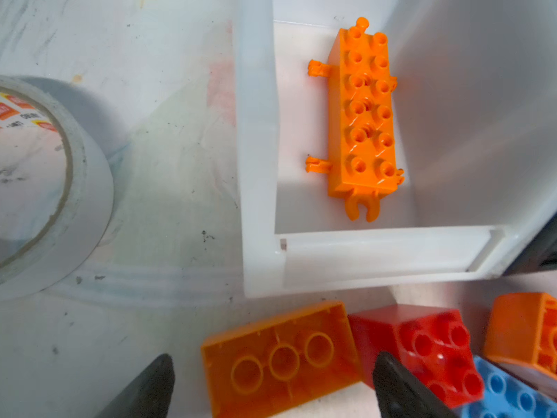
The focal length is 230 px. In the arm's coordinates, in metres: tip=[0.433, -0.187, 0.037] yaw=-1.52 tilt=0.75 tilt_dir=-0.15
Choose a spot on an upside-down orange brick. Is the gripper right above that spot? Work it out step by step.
Upside-down orange brick: pixel (282, 361)
Spot straight below the gripper: (270, 353)
Gap right in the picture ~ 0.006 m
Gap up in the picture ~ -0.004 m
Picture right, in the arm's axes = (cos(yaw), sin(yaw)) = (cos(-1.52), sin(-1.52)) = (0.051, -0.999)
Picture up, in the arm's axes = (-sin(yaw), cos(yaw)) = (0.999, 0.051)
Move = gap right * picture right + gap up * picture up = 0.006 * (0.051, -0.999) + (-0.004) * (0.999, 0.051) = (-0.004, -0.006) m
New position = tip + move = (0.433, -0.187) + (-0.004, -0.006) = (0.429, -0.193) m
Distance to move = sqrt((-0.004)**2 + (-0.006)**2) = 0.007 m
Lined up (within 0.02 m)? 0.007 < 0.02, so yes
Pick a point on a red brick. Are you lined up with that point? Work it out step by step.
Red brick: pixel (424, 347)
Spot straight below the gripper: (270, 353)
Gap right in the picture ~ 0.058 m
Gap up in the picture ~ 0.003 m
Picture right, in the arm's axes = (cos(yaw), sin(yaw)) = (cos(-1.52), sin(-1.52)) = (0.051, -0.999)
Picture up, in the arm's axes = (-sin(yaw), cos(yaw)) = (0.999, 0.051)
Move = gap right * picture right + gap up * picture up = 0.058 * (0.051, -0.999) + 0.003 * (0.999, 0.051) = (0.006, -0.058) m
New position = tip + move = (0.433, -0.187) + (0.006, -0.058) = (0.439, -0.245) m
Distance to move = sqrt(0.006**2 + (-0.058)**2) = 0.058 m
Lined up (within 0.02 m)? 0.058 >= 0.02, so no
